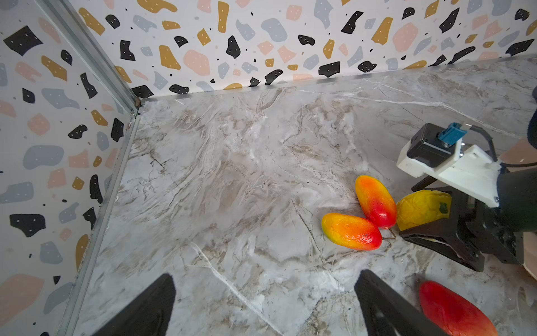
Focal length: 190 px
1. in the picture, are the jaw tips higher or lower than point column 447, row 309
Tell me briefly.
In the picture, the jaw tips appear higher than point column 447, row 309.
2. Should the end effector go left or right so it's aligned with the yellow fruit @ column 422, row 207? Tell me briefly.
Right, as far as I can tell.
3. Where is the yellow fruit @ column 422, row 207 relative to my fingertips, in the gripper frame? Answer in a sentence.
The TCP reaches the yellow fruit @ column 422, row 207 after a tool-frame translation of 21.5 cm to the right, 6.0 cm down and 14.5 cm forward.
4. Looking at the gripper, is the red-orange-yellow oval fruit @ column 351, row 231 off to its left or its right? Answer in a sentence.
It's right for the red-orange-yellow oval fruit @ column 351, row 231.
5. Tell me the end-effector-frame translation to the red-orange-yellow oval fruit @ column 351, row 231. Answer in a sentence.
Move 12.2 cm to the right, 9.3 cm down and 13.8 cm forward.
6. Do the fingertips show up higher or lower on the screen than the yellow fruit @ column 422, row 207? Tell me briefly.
In the 2D image, the fingertips appear lower than the yellow fruit @ column 422, row 207.
